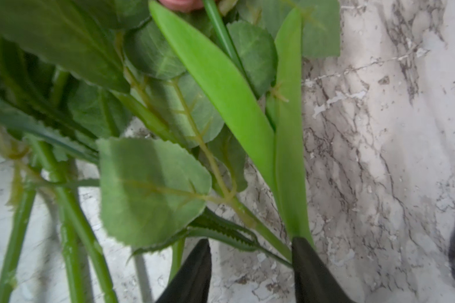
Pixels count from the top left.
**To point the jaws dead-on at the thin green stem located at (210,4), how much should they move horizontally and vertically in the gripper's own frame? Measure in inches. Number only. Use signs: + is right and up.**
-0.7, 3.9

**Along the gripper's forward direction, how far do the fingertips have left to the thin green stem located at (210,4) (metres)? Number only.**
0.034

